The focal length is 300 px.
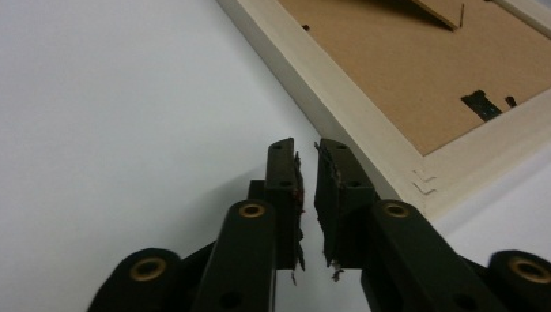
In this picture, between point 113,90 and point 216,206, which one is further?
point 113,90

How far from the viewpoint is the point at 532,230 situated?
0.13 meters

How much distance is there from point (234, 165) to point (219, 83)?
5.3 centimetres

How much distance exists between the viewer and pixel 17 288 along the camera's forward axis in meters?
0.10

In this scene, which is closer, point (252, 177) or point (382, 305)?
point (382, 305)

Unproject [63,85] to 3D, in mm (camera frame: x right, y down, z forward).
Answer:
(-111, -37, 154)

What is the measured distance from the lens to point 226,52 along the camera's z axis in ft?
0.58

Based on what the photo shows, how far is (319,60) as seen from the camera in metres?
0.16

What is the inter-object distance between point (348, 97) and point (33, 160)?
14.6 centimetres

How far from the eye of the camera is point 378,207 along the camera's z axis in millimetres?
73

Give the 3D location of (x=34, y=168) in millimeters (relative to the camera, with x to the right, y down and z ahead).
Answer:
(-104, 5, 128)

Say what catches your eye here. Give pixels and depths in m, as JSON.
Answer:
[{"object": "dark turn clip", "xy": [482, 104], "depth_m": 0.160}]

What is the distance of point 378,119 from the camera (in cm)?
13.4

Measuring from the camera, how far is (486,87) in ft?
0.55

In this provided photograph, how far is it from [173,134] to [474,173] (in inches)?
5.67

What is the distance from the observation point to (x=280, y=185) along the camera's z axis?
0.257 feet

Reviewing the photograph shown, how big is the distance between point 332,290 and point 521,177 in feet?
0.39

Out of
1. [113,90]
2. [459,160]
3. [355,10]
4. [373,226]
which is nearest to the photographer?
[373,226]
